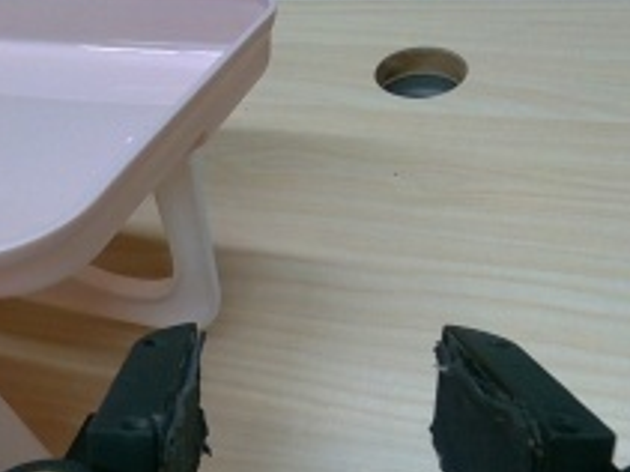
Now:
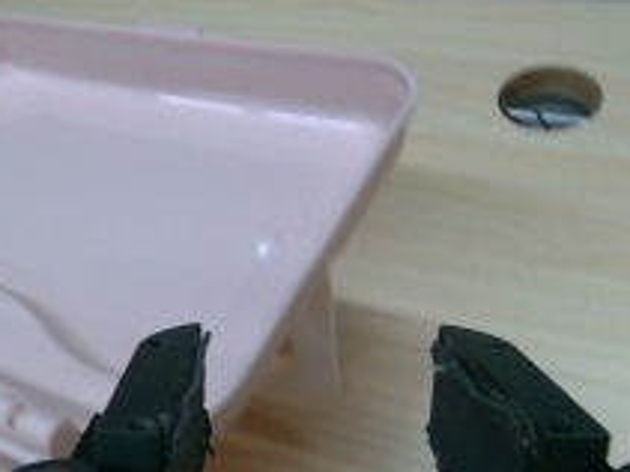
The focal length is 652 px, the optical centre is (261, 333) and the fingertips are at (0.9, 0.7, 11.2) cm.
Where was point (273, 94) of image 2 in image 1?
[148, 31]
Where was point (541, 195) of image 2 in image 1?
[415, 149]
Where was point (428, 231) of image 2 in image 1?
[313, 184]
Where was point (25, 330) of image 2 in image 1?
out of view
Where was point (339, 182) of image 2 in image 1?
[192, 77]
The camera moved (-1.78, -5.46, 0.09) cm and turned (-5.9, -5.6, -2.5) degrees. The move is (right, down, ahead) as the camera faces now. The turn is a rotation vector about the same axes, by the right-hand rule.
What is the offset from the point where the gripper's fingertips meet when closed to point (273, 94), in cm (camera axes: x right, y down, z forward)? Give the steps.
Same point in image 1: (148, 31)
Lens distortion: small
With the camera's turn undone = (148, 31) rotated by (5.9, 5.6, 2.5) degrees = (224, -54)
Parallax in y = -54 - 94 = -148 px
Pixels from centre = -54 - 333 = -387 px
Depth = (focal length × move down - pixels from centre × move ahead) / parallax = (652 × (-5.46) - (-387) × 0.09) / (-148) = (-3559.92 - (-34.83)) / (-148) = -3525.09 / (-148) = 23.8 cm
Right of the camera = (x - centre x) × depth / focal length = (273 - 261) × 23.8 / 652 = 0.4 cm
Down from the camera = (y - centre y) × depth / focal length = (94 - 333) × 23.8 / 652 = -8.7 cm
Offset = (right, down, depth) - fingertips = (0.4, -8.7, 23.8) - (0.9, 0.7, 11.2) = (-0.5, -9.4, 12.6) cm
Between the fingers? no
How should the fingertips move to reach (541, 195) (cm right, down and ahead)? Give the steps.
Same point in image 1: (415, 149)
Lens distortion: small
With the camera's turn undone = (415, 149) rotated by (5.9, 5.6, 2.5) degrees = (501, 76)
Parallax in y = 76 - 195 = -119 px
Pixels from centre = 76 - 333 = -257 px
Depth = (focal length × move down - pixels from centre × move ahead) / parallax = (652 × (-5.46) - (-257) × 0.09) / (-119) = (-3559.92 - (-23.13)) / (-119) = -3536.79 / (-119) = 29.7 cm
Right of the camera = (x - centre x) × depth / focal length = (541 - 261) × 29.7 / 652 = 12.8 cm
Down from the camera = (y - centre y) × depth / focal length = (195 - 333) × 29.7 / 652 = -6.3 cm
Offset = (right, down, depth) - fingertips = (12.8, -6.3, 29.7) - (0.9, 0.7, 11.2) = (11.9, -7.0, 18.5) cm
Between the fingers? no
